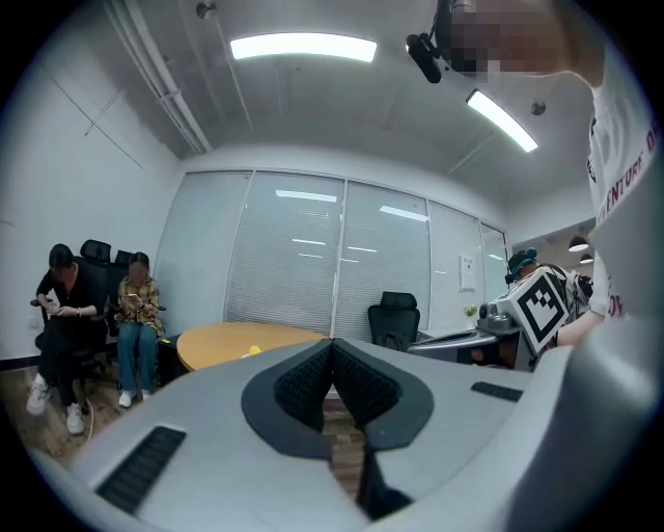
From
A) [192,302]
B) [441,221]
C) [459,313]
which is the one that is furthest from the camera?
[441,221]

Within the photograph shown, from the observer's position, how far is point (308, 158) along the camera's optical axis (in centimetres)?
171.7

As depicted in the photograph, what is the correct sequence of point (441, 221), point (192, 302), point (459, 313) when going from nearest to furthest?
point (192, 302)
point (459, 313)
point (441, 221)

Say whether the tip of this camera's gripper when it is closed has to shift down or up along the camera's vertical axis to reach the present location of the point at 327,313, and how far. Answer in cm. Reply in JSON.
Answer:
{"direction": "down", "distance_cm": 41.6}

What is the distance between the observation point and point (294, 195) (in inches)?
63.26

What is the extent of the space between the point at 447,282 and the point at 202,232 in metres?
2.920

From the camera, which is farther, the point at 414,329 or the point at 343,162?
the point at 343,162

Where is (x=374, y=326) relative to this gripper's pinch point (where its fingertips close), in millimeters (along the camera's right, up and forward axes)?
(380, -526, 1250)

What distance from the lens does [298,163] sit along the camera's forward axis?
5.544 ft

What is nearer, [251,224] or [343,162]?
[251,224]

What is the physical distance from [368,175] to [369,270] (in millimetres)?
1195

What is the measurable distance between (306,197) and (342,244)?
653 millimetres

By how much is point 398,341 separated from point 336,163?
80.39 inches

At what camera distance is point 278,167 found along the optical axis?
5.390 feet

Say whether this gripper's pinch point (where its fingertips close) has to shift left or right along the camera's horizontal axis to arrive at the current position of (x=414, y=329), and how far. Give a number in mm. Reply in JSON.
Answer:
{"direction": "right", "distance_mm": 781}

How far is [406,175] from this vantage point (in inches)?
72.68

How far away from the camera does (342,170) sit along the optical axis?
5.693ft

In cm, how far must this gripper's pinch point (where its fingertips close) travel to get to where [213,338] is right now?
100.9

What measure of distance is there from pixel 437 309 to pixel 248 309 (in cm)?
203.7

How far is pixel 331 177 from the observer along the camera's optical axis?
1.681m

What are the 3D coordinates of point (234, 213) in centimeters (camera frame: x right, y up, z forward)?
(-106.0, 55.2, 151.1)

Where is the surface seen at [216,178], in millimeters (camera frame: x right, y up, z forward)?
(-1447, 1075, 1554)

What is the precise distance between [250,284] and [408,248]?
1.704 m

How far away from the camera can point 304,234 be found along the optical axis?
1.549m

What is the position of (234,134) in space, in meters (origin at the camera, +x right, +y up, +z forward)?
(-1.413, 1.889, 1.675)

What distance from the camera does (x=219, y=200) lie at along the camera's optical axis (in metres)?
1.516

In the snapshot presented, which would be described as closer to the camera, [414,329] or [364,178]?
[414,329]
